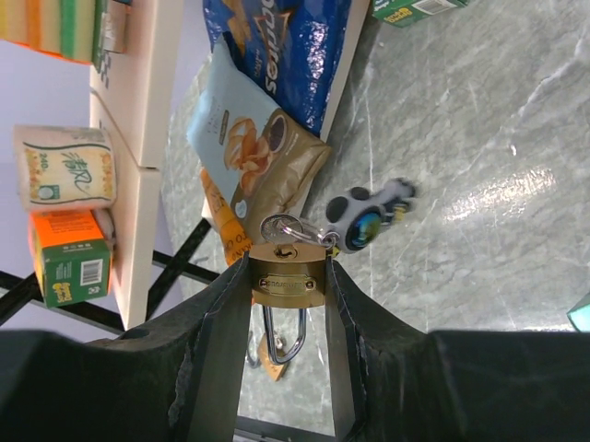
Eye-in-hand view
The brass padlock at column 288, row 288 — depth, in inches?
=> 4.1
Need depth of point column 430, row 52 from the camera. (in inches)
=> 14.0
If I drew a straight line from the key at column 281, row 227 to the brass padlock at column 288, row 288, how long would it be, in inches?
=> 2.3
